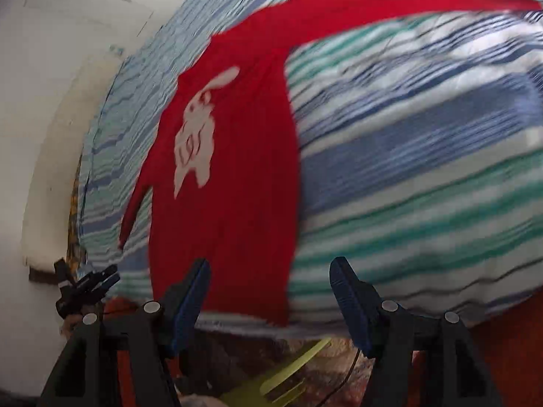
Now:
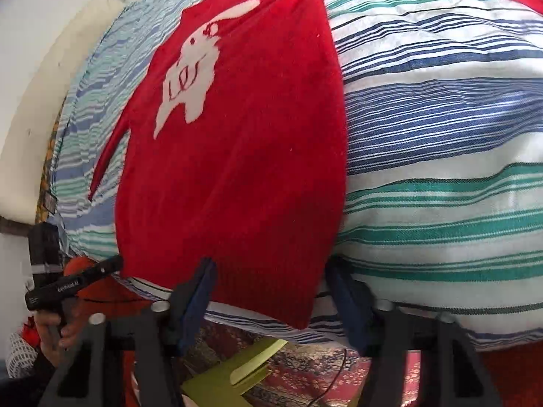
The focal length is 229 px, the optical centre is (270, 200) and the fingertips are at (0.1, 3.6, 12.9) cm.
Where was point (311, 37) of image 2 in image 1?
[276, 109]
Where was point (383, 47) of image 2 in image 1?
[325, 113]
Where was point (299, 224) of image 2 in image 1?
[276, 255]
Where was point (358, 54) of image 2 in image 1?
[308, 123]
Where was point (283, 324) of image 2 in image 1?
[271, 322]
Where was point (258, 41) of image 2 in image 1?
[241, 114]
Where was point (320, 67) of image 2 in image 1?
[283, 137]
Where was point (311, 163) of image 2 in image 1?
[280, 215]
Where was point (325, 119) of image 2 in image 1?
[287, 180]
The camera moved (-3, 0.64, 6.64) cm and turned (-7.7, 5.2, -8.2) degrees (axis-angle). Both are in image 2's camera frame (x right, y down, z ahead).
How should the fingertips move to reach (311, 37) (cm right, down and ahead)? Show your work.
Match in image 1: (276, 109)
Lens distortion: too large to triangulate
Depth by eye ~ 14.1 cm
Right of the camera ~ 3.1 cm
Down from the camera ~ -12.4 cm
From the fingertips = (right, down, depth) - fingertips = (3.1, -12.4, 14.1) - (0.1, 3.6, 12.9) = (3.0, -16.0, 1.2) cm
Between the fingers? no
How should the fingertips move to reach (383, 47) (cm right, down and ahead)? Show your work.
Match in image 1: (325, 113)
Lens distortion: too large to triangulate
Depth by eye ~ 11.3 cm
Right of the camera ~ 7.5 cm
Down from the camera ~ -10.1 cm
From the fingertips = (right, down, depth) - fingertips = (7.5, -10.1, 11.3) - (0.1, 3.6, 12.9) = (7.4, -13.7, -1.6) cm
Between the fingers? no
